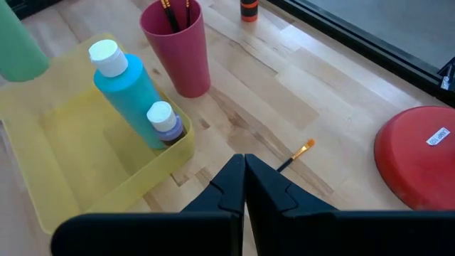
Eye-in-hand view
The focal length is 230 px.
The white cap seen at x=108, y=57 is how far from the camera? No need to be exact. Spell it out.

Twenty centimetres.

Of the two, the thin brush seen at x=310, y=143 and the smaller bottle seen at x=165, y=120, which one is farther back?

The thin brush.

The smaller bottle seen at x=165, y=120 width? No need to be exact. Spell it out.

Three centimetres.

